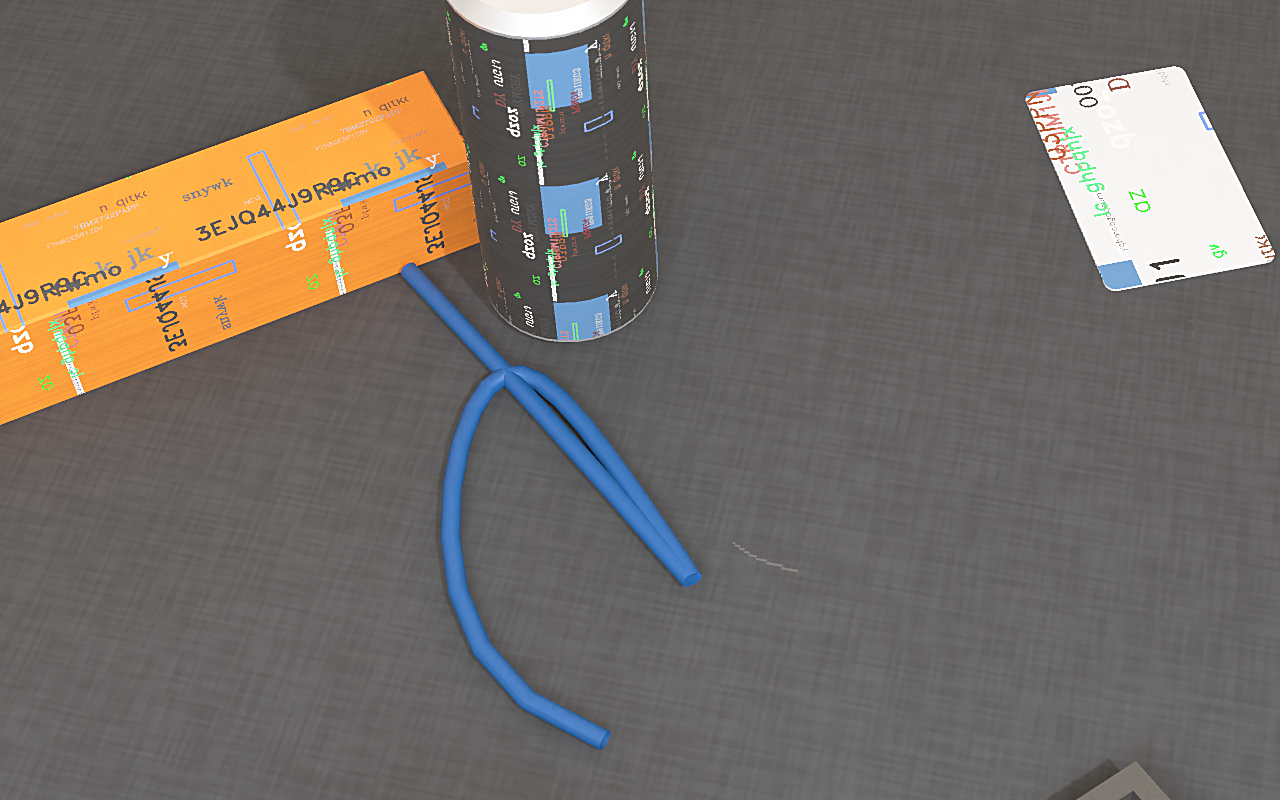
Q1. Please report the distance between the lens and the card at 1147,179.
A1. 70.2 centimetres

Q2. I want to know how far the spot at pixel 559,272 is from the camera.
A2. 64.3 centimetres

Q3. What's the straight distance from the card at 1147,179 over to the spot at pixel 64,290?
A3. 33.4 centimetres

